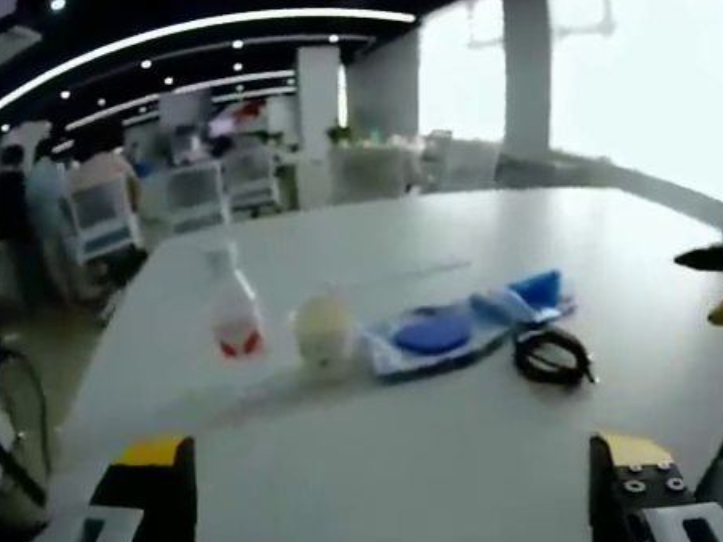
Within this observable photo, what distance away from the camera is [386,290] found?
0.578 metres

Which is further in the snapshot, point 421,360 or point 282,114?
point 282,114

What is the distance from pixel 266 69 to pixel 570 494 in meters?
7.023

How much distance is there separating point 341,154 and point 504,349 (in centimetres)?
181.7

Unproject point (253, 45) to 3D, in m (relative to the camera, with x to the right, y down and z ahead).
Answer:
(-1.823, -3.692, 4.464)

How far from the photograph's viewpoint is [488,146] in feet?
8.318

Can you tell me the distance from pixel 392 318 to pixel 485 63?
3575 millimetres

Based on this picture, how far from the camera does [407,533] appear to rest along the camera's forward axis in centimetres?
20.4

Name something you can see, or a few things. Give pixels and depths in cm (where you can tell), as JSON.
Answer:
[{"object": "red label", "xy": [240, 344], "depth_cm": 32.5}, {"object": "coiled black cable", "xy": [552, 355]}, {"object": "blue disc", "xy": [424, 338], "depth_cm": 42.5}, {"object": "pale cup", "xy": [325, 326]}, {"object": "blue pouch", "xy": [536, 294], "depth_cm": 48.4}, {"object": "white table", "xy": [392, 450], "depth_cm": 28.5}]

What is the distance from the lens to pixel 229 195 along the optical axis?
2.865 metres

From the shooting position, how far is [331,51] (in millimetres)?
4849

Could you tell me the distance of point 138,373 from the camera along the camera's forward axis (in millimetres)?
395

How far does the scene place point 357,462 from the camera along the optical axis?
274 mm

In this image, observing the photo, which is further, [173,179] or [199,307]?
[173,179]

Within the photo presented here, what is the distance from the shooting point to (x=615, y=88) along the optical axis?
1.692 meters

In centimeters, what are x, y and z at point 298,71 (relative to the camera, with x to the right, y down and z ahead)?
(-109.4, -330.6, 486.3)

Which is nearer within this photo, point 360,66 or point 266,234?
point 266,234

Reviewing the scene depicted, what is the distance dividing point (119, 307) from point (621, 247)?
124.5 cm
